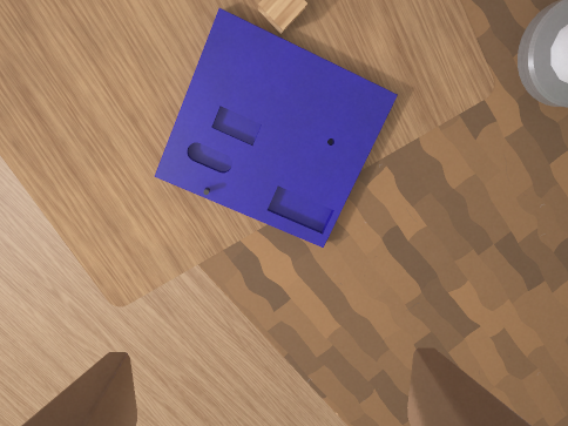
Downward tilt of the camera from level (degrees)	77°
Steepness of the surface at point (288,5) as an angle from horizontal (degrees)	0°
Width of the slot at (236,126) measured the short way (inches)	0.8 inches
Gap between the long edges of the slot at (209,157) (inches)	0.6 inches
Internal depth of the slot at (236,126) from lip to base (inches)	0.3 inches
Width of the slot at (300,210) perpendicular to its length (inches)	0.9 inches
